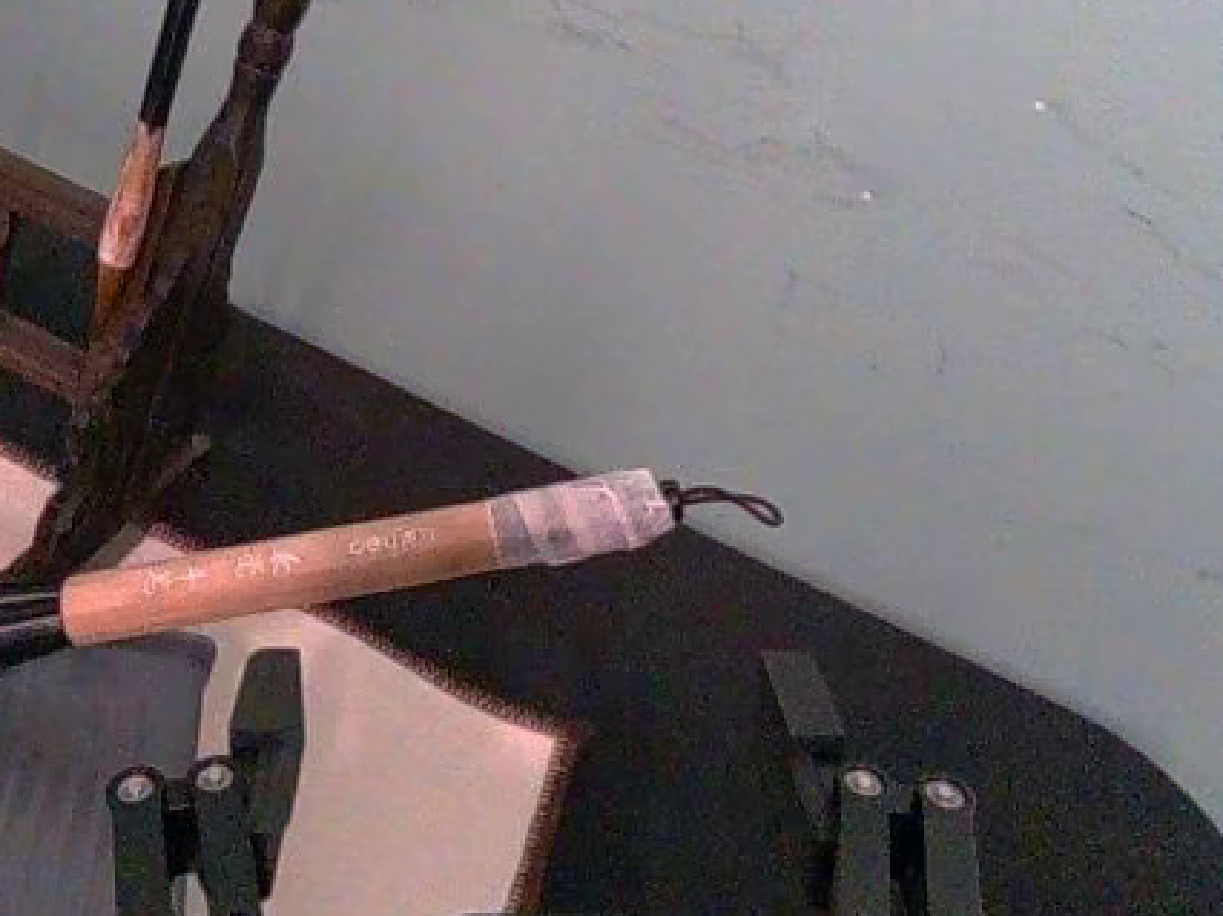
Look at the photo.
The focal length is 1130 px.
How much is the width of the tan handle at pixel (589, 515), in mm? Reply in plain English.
To fit around the tan handle at pixel (589, 515), the fingers should spread 13 mm.
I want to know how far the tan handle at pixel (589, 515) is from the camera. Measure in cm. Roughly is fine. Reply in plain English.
Measured from the camera, the tan handle at pixel (589, 515) is 21 cm away.
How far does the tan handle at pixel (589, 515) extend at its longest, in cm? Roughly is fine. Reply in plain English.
The overall length of the tan handle at pixel (589, 515) works out to 11 cm.
